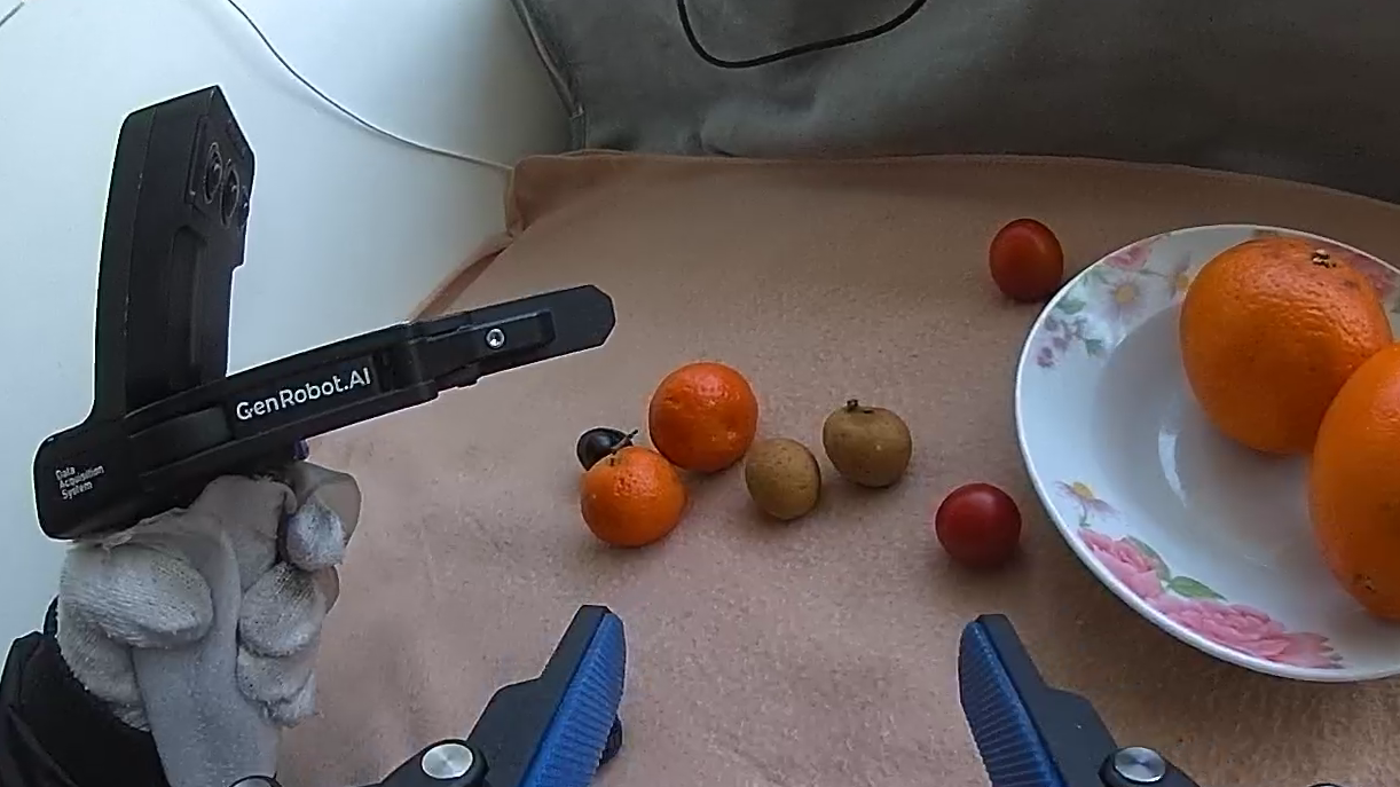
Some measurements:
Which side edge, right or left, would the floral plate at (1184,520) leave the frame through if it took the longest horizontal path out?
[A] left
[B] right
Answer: A
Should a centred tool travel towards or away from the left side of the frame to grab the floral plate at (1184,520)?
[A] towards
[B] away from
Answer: B
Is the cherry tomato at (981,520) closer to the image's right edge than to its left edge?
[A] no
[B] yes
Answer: B
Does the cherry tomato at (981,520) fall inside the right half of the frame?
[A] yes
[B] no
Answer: A
